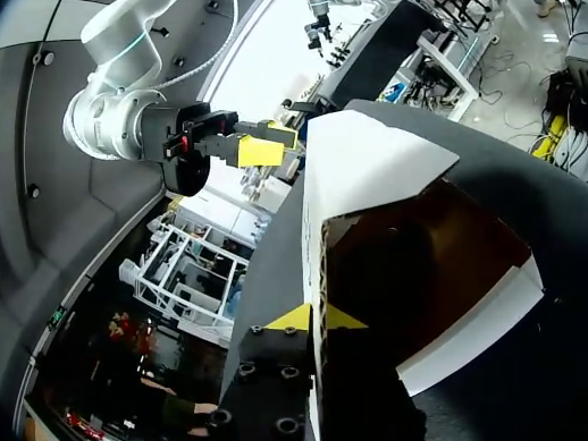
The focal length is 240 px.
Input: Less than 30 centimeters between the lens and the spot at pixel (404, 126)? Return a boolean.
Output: true
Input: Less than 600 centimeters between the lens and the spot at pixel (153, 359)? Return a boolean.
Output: true
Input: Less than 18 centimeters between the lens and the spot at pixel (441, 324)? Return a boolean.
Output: true
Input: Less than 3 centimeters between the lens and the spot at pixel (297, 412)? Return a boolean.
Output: false
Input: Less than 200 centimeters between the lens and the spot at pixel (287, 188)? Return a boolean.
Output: false
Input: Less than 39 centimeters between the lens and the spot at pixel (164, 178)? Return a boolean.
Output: true
